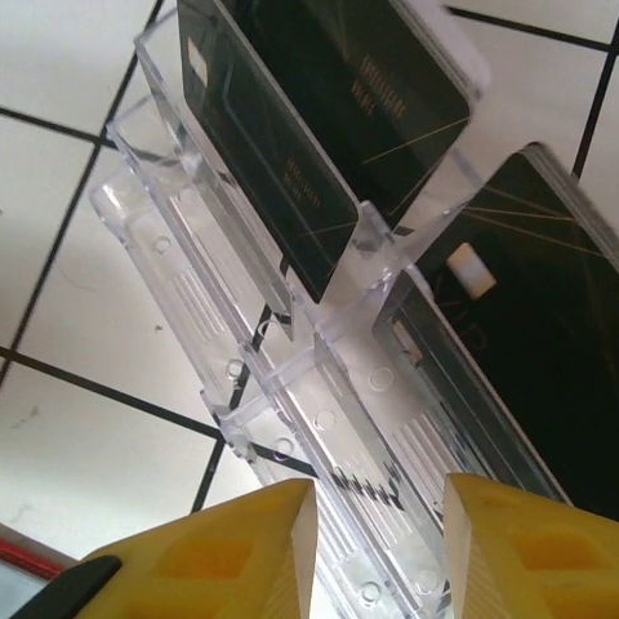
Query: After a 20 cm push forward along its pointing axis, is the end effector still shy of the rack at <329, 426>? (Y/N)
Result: N
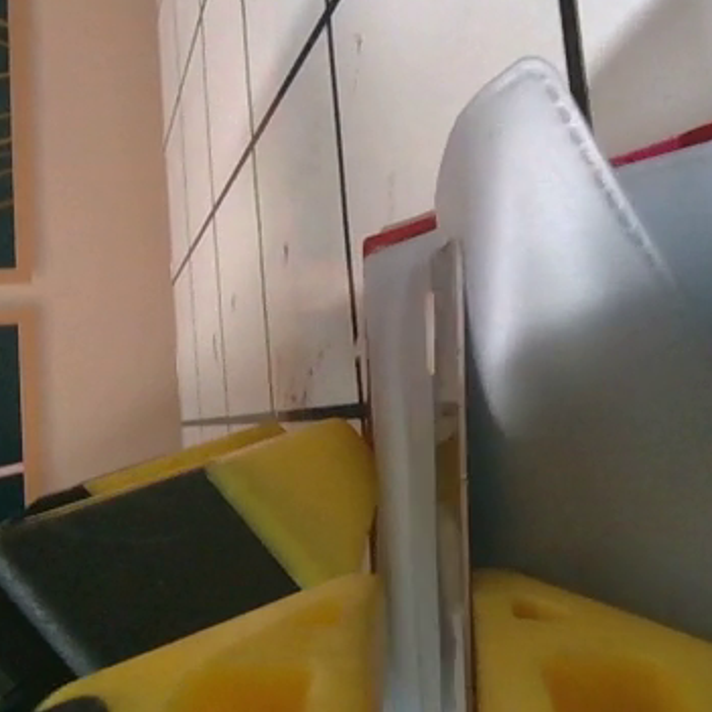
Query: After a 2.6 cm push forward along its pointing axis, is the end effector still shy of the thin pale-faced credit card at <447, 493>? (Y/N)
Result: N
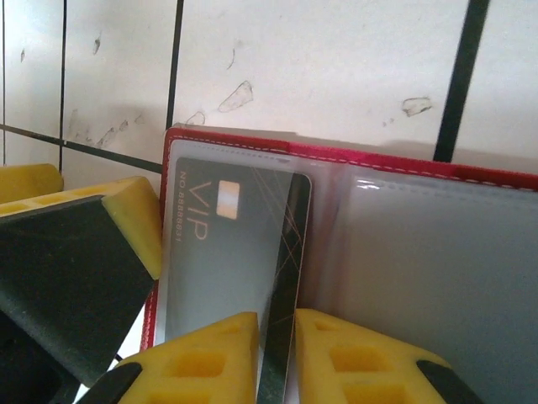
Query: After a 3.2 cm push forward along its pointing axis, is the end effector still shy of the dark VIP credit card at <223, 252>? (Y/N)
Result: N
